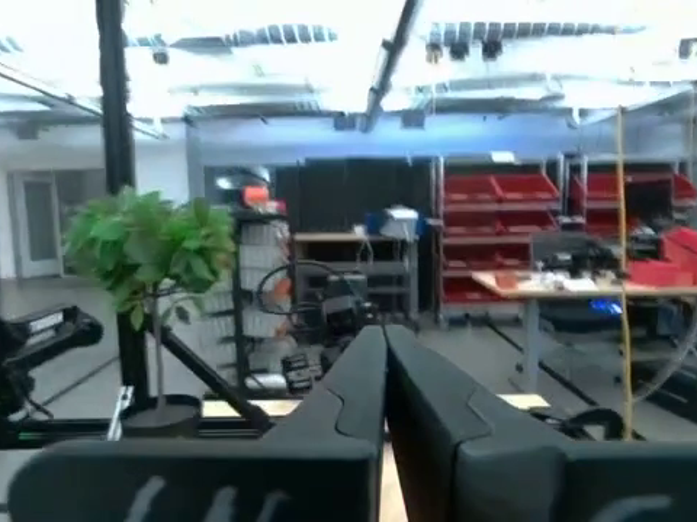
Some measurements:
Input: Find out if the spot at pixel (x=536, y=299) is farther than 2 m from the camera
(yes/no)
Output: yes
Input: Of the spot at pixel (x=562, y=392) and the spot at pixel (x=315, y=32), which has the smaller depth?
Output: Closer: the spot at pixel (x=562, y=392)
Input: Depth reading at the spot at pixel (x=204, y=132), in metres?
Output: It's 4.50 m away.
